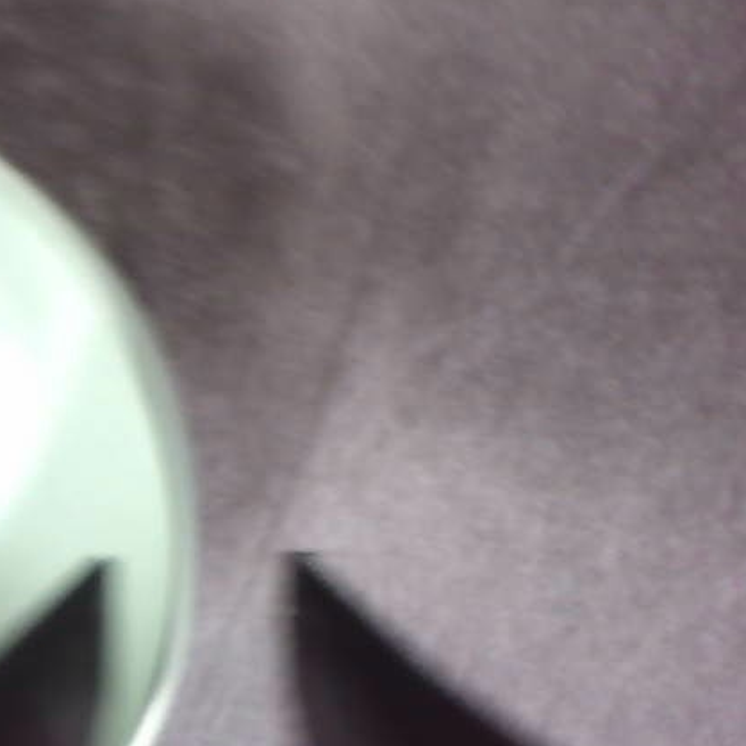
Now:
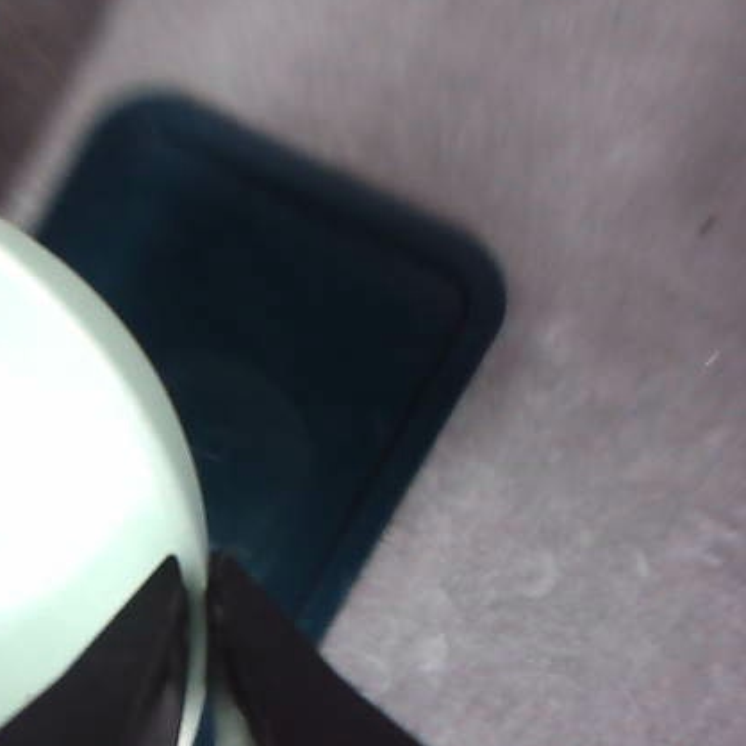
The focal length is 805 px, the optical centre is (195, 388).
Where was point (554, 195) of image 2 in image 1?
out of view
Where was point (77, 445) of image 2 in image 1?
out of view
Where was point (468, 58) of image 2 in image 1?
out of view
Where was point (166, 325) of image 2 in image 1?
out of view
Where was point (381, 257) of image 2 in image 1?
out of view
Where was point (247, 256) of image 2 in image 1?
out of view
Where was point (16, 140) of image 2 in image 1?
out of view
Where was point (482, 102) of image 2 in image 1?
out of view
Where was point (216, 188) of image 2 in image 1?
out of view
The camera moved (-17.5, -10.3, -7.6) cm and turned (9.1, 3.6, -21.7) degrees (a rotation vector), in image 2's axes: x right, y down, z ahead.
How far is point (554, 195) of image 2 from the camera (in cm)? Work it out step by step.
Match in image 1: out of view, so can't triangulate
Depth: about 24.9 cm
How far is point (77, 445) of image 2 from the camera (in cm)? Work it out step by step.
Match in image 1: out of view, so can't triangulate
Depth: about 15.9 cm
